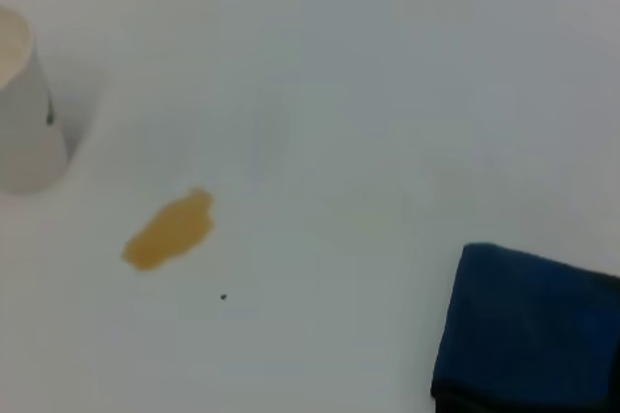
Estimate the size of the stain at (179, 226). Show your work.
Actual span ≈ 7.5 cm
Edges: (137, 269), (210, 195)
Span in the image = √((210 − 137)² + (269 − 195)²) = 104 px
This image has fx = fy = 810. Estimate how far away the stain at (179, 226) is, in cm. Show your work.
Depth = focal length × actual span / span in the image = 810 × 7.5 / 104 = 58.4 cm
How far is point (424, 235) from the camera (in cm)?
55.0
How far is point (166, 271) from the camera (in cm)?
54.6
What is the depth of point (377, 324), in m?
0.517
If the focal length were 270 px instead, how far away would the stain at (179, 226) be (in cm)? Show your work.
Depth = focal length × actual span / span in the image = 270 × 7.5 / 104 = 19.5 cm
